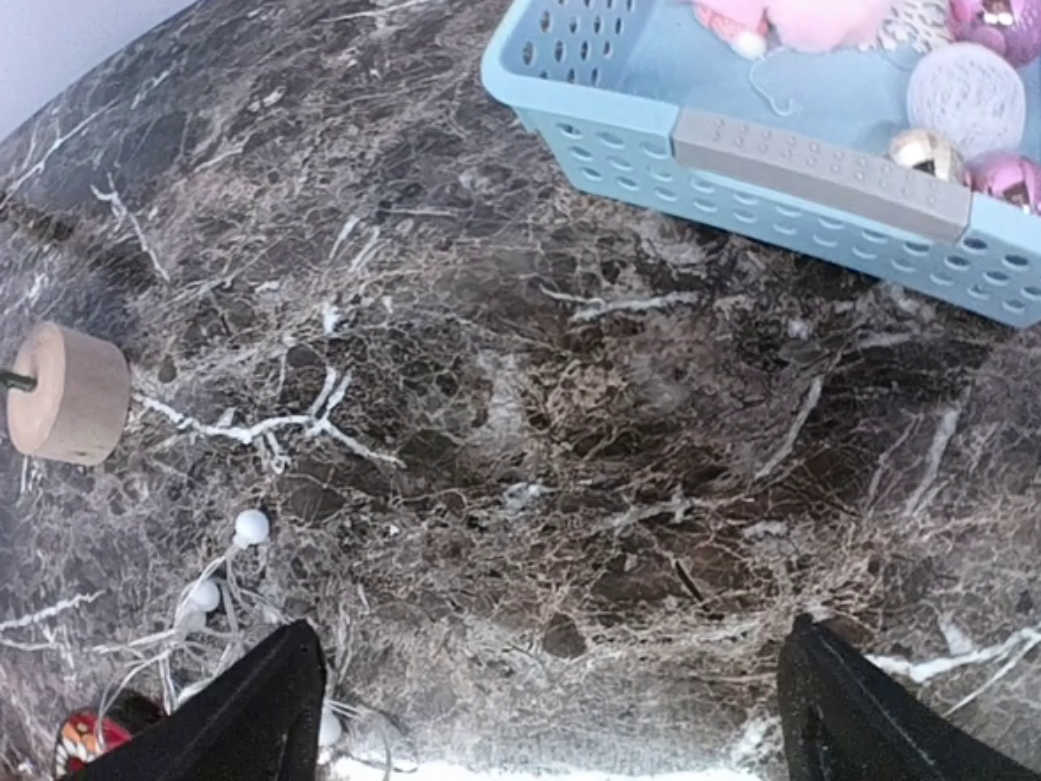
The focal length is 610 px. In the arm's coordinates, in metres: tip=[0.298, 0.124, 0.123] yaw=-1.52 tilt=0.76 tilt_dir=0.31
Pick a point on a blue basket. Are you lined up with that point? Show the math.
Blue basket: pixel (584, 110)
Going straight down, the gripper lands at: (631, 594)
Gap right in the image ≈ 0.004 m
Gap up in the image ≈ 0.132 m
Image right, in the arm's axes = (cos(yaw), sin(yaw)) = (cos(-1.52), sin(-1.52)) = (0.051, -0.999)
Image up, in the arm's axes = (-sin(yaw), cos(yaw)) = (0.999, 0.051)
Move = gap right * image right + gap up * image up = 0.004 * (0.051, -0.999) + 0.132 * (0.999, 0.051) = (0.132, 0.003) m
New position = tip + move = (0.298, 0.124) + (0.132, 0.003) = (0.430, 0.127) m
Distance to move = sqrt(0.132^2 + 0.003^2) = 0.132 m
Lined up (within 0.02 m)? 0.132 >= 0.02, so no
